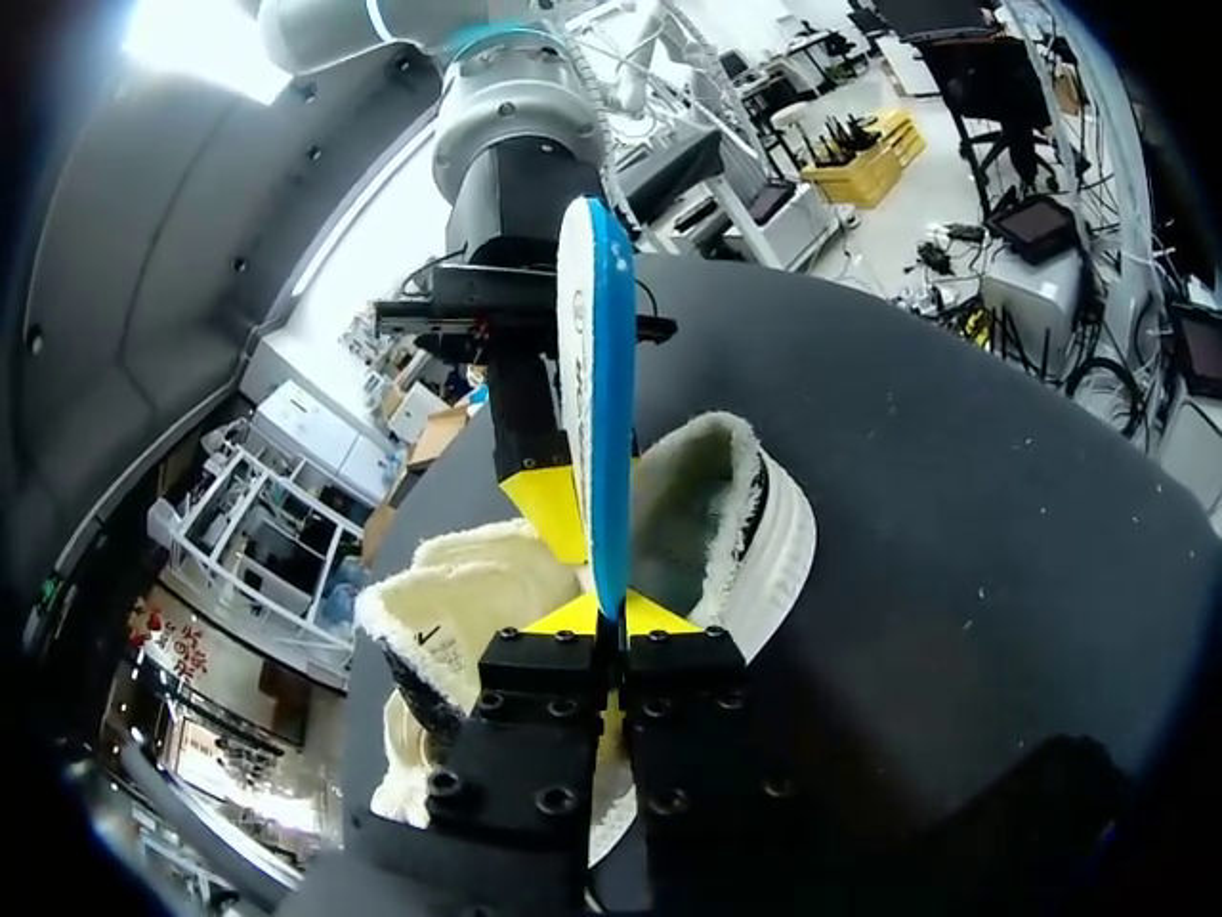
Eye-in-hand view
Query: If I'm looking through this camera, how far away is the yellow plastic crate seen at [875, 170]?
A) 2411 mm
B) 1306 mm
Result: B
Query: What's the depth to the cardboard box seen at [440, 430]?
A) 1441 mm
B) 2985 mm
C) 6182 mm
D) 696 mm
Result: A
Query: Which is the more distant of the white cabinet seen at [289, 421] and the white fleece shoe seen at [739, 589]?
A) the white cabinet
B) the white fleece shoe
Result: A
